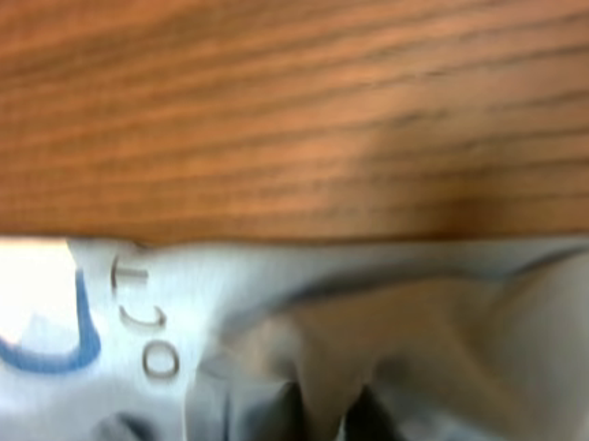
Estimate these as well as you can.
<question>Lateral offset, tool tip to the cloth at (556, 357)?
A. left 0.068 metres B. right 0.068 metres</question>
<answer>B</answer>
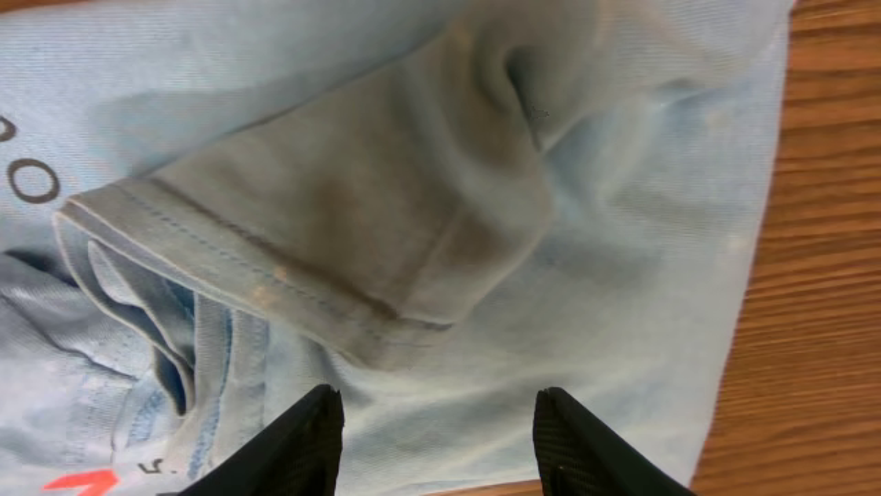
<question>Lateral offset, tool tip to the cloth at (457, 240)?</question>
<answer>right 0.007 metres</answer>
